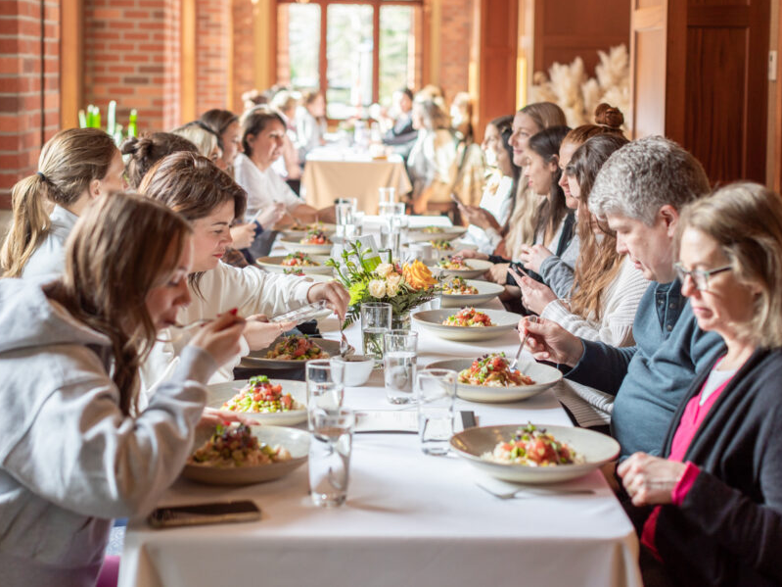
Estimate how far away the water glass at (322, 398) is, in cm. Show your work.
Edge pixels: (308, 360), (312, 430)
True span: about 12.0 cm
Apparent span = sqrt((312 - 308)^2 + (430 - 360)^2) = 70 px
Focal length: about 1110 px
Depth = focal length * true span / apparent span = 1110 * 12.0 / 70 = 190.3 cm
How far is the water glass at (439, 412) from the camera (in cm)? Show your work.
Edge pixels: (437, 368), (433, 455)
True span: about 15.6 cm
Apparent span = sqrt((437 - 433)^2 + (455 - 368)^2) = 87 px
Depth = focal length * true span / apparent span = 1110 * 15.6 / 87 = 199.0 cm
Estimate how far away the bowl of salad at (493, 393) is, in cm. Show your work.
Edge pixels: (428, 367), (556, 368)
True span: about 27.4 cm
Apparent span = sqrt((556 - 428)^2 + (368 - 367)^2) = 128 px
Depth = focal length * true span / apparent span = 1110 * 27.4 / 128 = 237.6 cm
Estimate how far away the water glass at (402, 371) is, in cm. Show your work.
Edge pixels: (401, 329), (398, 404)
True span: about 15.4 cm
Apparent span = sqrt((401 - 398)^2 + (404 - 329)^2) = 75 px
Depth = focal length * true span / apparent span = 1110 * 15.4 / 75 = 227.9 cm
